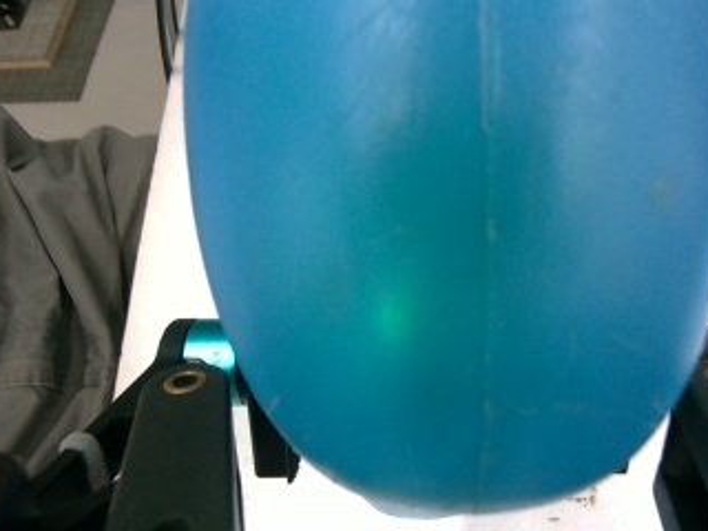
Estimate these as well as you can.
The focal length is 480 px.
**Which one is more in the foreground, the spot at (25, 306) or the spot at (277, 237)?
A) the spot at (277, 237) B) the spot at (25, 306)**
A

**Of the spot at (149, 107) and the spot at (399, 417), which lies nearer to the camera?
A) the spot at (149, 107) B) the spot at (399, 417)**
B

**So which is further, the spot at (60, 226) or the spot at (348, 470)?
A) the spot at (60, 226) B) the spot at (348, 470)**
A

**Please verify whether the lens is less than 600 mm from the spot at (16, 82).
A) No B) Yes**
A

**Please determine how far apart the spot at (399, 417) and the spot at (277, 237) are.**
25 mm

